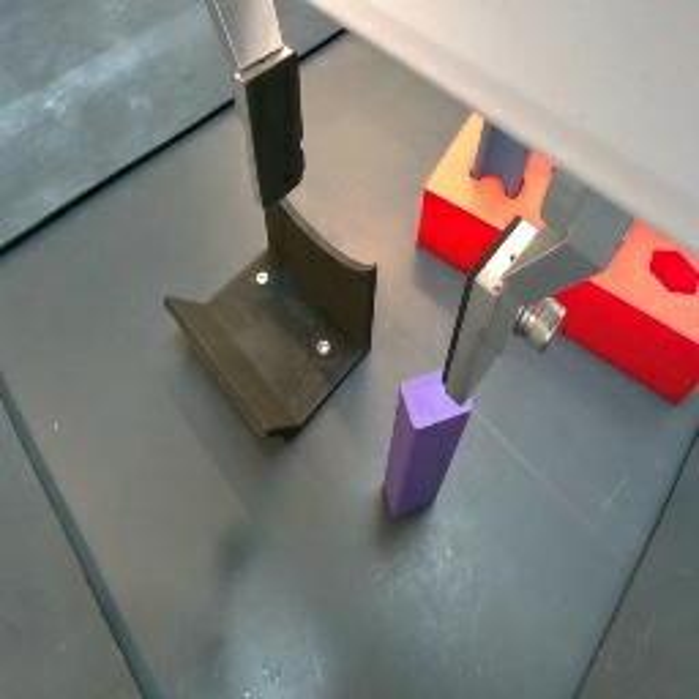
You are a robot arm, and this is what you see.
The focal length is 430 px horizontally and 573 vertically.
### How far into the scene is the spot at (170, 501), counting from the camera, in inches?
About 11.5 in.

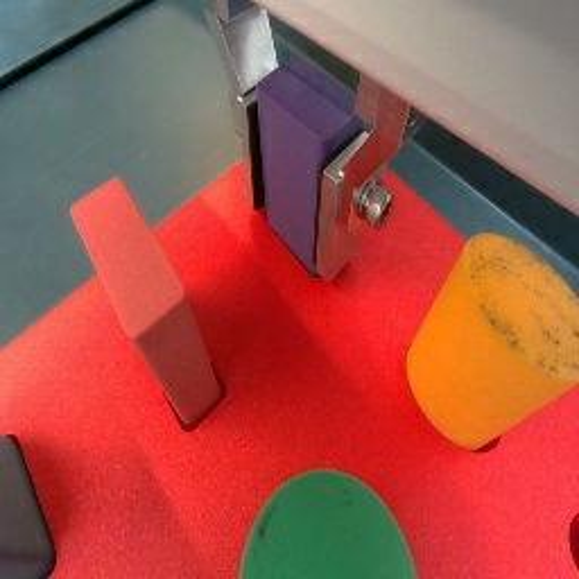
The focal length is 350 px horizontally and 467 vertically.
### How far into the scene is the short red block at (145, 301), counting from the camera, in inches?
About 3.2 in.

